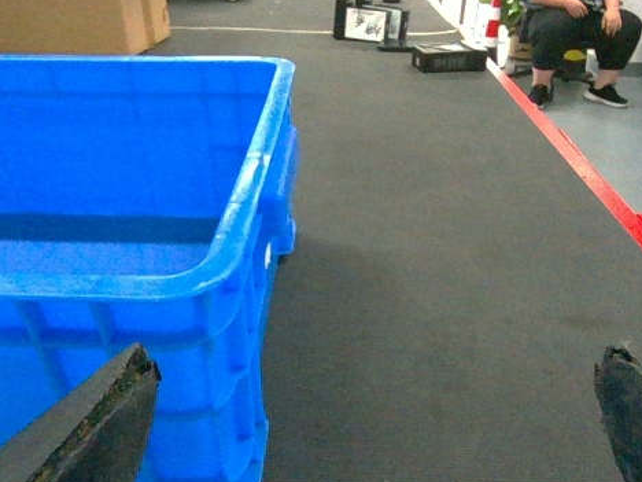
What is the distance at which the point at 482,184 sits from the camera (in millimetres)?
671

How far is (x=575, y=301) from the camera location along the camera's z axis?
0.466m

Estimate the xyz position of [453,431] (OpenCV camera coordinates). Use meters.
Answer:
(0.085, 0.122, 0.349)

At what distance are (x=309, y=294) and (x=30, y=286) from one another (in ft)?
0.926

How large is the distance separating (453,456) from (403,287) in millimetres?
172

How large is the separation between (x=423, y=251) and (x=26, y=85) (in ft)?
1.274

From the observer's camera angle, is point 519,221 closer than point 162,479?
No

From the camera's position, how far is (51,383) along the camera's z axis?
0.767 feet

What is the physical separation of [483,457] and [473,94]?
2.579ft

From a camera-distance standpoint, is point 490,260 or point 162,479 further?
point 490,260

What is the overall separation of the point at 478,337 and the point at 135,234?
0.324m

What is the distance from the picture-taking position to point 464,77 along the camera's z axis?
3.555 ft

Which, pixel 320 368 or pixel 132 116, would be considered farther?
pixel 132 116

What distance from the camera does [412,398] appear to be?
0.371 metres

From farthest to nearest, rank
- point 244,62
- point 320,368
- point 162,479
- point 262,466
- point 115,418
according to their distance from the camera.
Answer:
point 244,62 → point 320,368 → point 262,466 → point 162,479 → point 115,418

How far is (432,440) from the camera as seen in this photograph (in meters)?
0.343

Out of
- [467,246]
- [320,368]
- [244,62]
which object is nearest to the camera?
[320,368]

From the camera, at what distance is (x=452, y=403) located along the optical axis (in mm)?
369

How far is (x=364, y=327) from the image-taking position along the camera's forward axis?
432 mm

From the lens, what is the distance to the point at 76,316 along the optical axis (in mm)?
215

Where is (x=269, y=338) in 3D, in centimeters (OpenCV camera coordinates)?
(-3.9, 7.4, 42.0)

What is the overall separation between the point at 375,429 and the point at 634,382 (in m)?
0.279

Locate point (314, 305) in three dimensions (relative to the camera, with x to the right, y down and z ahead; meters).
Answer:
(-0.005, 0.053, 0.455)
